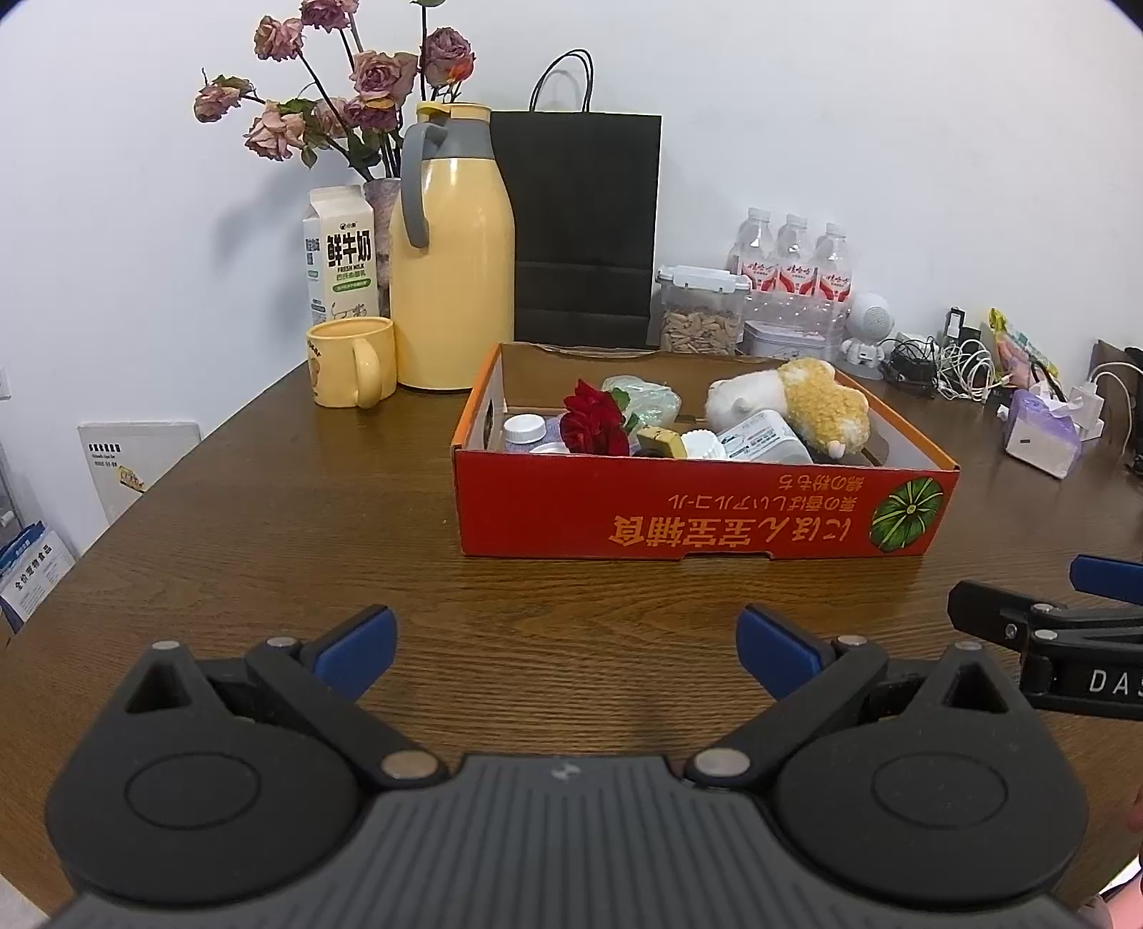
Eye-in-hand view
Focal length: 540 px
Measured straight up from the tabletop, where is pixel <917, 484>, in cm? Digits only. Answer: 6.0
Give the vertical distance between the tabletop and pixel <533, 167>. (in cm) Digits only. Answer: 24.5
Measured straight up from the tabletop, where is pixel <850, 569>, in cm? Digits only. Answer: 0.0
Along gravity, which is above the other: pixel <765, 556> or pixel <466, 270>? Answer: pixel <466, 270>
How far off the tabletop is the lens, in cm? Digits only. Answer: 19.4
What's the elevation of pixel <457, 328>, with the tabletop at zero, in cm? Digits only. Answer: 6.9
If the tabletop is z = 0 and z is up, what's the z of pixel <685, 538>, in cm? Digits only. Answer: 2.1
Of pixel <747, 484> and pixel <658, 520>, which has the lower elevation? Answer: pixel <658, 520>
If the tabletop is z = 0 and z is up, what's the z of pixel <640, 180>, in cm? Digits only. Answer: 23.4
